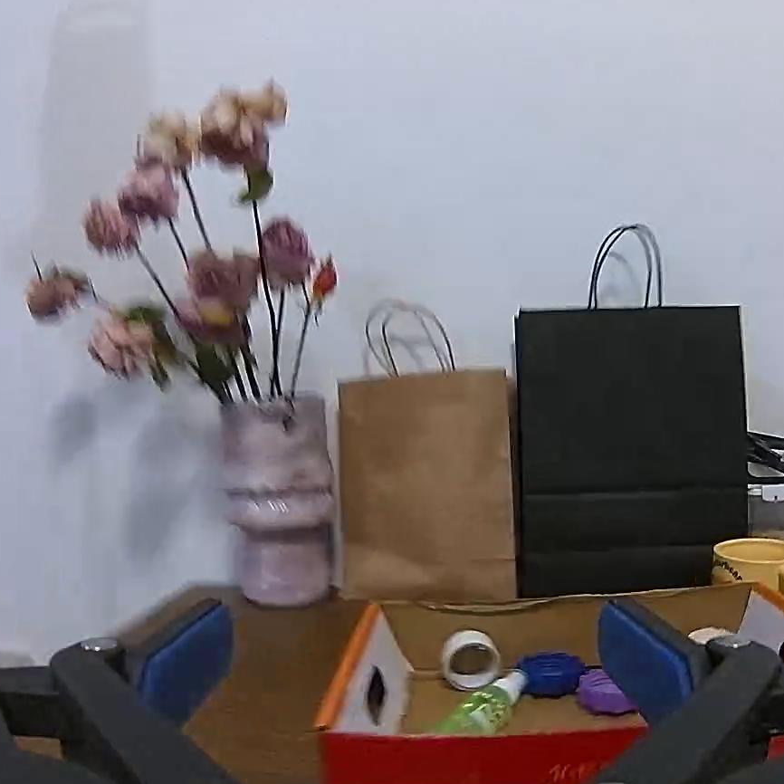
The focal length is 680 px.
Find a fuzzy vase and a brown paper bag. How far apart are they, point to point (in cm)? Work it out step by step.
Fuzzy vase: pixel (272, 447), depth ≈ 73.6 cm
Brown paper bag: pixel (428, 530), depth ≈ 76.8 cm
Difference across the image ≈ 19.6 cm
Depth difference = 76.8 − 73.6 = 3.2 cm
Straight-line distance = √(difference across the image² + depth difference²) = √(19.6² + 3.2²) = 19.9 cm
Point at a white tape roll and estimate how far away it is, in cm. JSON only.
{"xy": [478, 660], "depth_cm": 52.6}
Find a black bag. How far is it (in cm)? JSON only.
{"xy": [629, 398], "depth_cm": 69.7}
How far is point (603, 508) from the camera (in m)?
0.705
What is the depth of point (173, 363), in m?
0.721
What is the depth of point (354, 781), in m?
0.317
